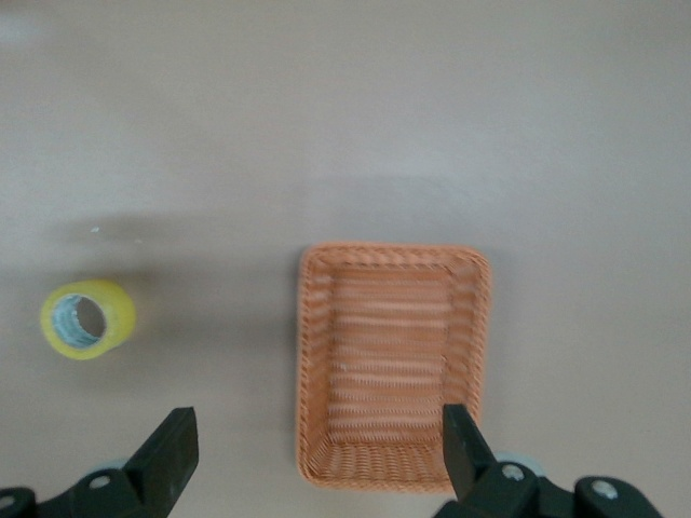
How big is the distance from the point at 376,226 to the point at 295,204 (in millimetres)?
117

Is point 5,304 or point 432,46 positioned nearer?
point 432,46

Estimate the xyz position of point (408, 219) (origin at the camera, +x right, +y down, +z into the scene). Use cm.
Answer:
(8.4, -5.7, 58.2)

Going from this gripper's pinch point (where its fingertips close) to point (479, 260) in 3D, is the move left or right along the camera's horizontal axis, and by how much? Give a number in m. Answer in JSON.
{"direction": "right", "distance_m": 0.178}

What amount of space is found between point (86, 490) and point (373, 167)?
20.46 inches

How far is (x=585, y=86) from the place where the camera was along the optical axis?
55.2 cm

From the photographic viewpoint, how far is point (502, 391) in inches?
23.78

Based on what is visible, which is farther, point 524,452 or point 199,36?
point 524,452

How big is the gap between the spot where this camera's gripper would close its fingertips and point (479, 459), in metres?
0.07

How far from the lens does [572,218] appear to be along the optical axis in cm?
57.3

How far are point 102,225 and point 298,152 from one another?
30.4 centimetres

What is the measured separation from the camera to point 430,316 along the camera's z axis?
0.59 m

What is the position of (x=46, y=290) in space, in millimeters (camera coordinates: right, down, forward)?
(-445, 45, 611)

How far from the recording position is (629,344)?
0.59 metres

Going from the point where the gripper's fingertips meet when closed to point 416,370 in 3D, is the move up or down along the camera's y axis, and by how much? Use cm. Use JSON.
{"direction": "down", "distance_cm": 9.9}

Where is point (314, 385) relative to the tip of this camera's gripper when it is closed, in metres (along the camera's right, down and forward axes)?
(-0.036, 0.114, 0.415)

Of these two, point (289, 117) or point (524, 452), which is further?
point (524, 452)

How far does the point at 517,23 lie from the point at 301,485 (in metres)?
0.72

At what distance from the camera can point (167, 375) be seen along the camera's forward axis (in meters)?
0.62

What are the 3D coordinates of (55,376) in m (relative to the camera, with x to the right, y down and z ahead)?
(-0.442, 0.174, 0.625)

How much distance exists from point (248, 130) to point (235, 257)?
0.18 meters

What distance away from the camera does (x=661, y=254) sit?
1.883 ft

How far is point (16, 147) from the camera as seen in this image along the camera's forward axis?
589 mm

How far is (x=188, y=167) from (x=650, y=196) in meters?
0.64

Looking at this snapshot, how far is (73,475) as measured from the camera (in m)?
0.64
